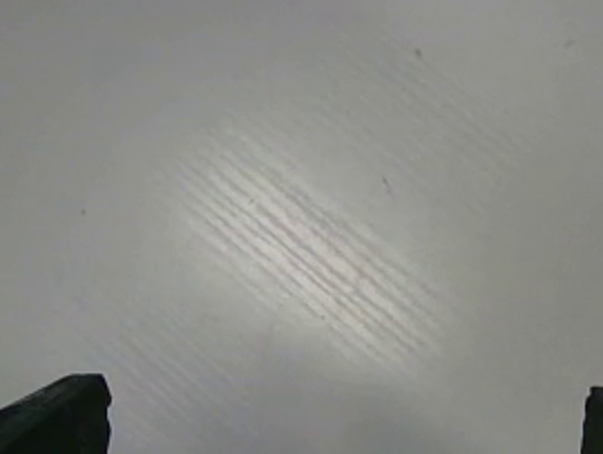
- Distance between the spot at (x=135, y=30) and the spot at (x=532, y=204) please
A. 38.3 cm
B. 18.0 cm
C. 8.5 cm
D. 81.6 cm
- B
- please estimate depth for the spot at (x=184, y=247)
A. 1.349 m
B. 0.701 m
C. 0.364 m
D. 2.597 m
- C
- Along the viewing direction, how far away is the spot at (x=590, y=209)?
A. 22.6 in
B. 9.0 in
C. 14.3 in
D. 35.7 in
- C
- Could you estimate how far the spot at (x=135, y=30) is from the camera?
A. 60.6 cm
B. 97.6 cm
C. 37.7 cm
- C
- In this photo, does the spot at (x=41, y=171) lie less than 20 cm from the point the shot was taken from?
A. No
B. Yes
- A
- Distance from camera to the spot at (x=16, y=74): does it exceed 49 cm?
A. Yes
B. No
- B
